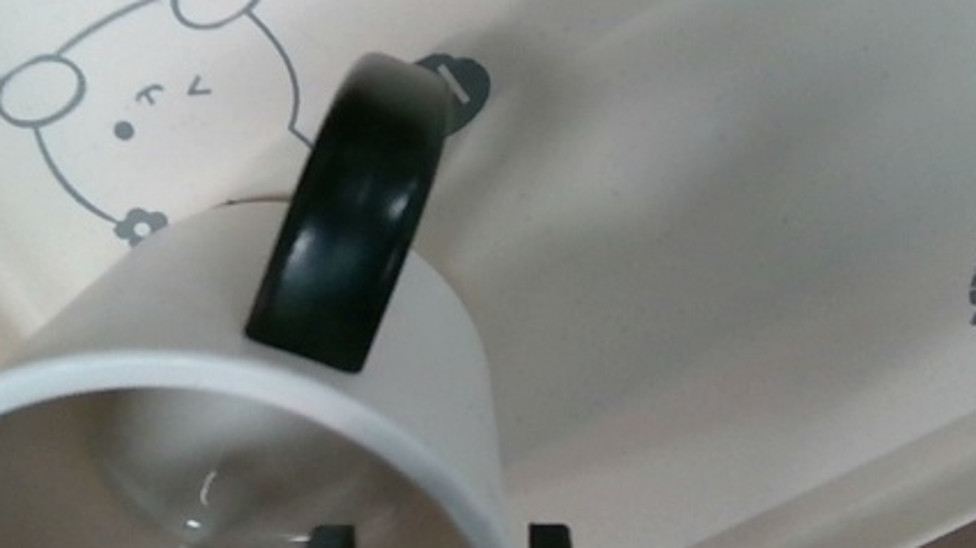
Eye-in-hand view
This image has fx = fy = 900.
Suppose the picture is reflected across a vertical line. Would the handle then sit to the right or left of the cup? left
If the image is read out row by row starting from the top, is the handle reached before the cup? yes
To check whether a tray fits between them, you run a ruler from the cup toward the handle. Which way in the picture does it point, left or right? right
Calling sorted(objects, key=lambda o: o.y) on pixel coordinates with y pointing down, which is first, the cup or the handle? the handle
